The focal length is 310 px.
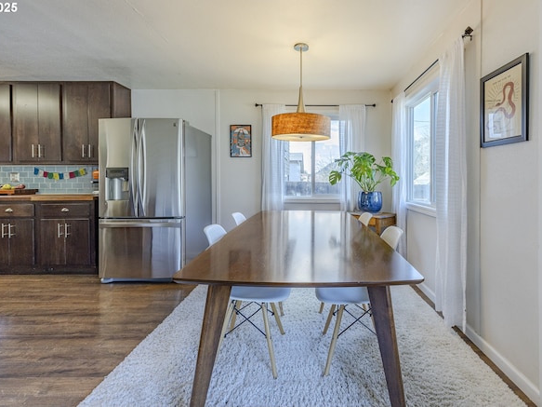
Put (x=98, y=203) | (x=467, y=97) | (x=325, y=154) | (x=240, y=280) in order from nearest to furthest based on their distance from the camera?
(x=240, y=280) → (x=467, y=97) → (x=98, y=203) → (x=325, y=154)

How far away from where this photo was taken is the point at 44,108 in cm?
399

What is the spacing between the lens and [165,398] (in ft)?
5.13

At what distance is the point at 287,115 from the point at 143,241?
2.10 meters

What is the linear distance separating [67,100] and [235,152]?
7.28 feet

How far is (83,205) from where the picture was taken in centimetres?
371

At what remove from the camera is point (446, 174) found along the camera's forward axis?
231 cm

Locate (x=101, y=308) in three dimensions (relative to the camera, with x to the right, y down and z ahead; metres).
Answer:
(-1.49, 0.93, 2.75)

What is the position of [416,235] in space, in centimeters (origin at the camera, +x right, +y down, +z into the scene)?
(160, 35, 340)

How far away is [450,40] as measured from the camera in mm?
2511

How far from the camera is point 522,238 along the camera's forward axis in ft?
5.45

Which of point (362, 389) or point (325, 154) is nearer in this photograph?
point (362, 389)

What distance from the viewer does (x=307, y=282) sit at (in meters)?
1.09

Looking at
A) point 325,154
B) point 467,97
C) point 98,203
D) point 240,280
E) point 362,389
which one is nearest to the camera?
point 240,280

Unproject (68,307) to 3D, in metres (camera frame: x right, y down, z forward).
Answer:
(-1.80, 0.92, 2.77)

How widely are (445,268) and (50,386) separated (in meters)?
2.57

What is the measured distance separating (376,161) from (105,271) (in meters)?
3.71

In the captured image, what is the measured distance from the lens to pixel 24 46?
9.91 ft

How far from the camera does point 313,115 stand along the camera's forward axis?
8.65 ft

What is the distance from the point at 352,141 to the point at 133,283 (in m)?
3.29

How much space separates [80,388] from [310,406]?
1215 mm

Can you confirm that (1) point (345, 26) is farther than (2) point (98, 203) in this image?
No

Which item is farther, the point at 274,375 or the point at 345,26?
the point at 345,26
